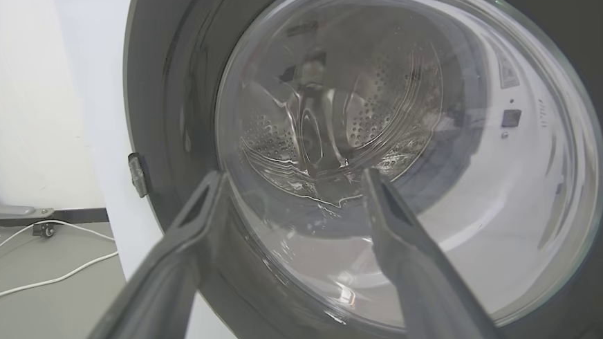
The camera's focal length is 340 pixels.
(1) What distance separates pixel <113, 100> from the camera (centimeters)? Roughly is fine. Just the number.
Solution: 36
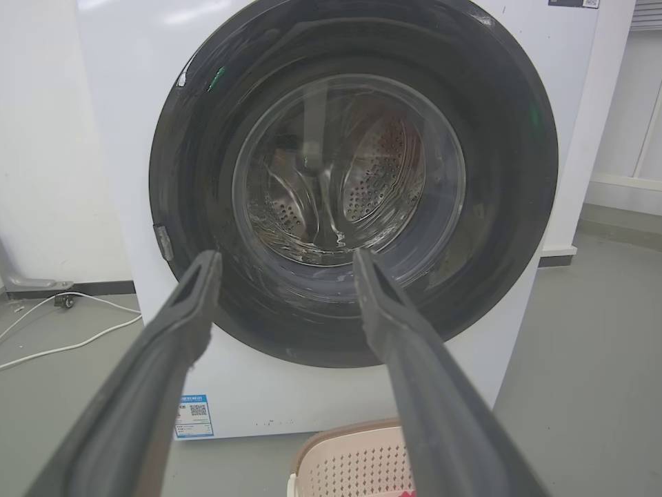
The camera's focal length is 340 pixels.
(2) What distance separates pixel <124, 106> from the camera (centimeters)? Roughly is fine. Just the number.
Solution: 37
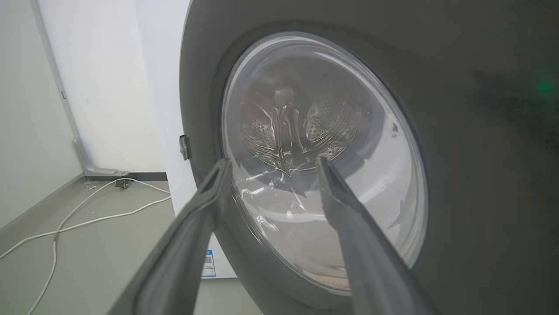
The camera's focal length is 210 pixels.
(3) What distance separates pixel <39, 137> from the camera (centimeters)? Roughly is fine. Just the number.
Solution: 82
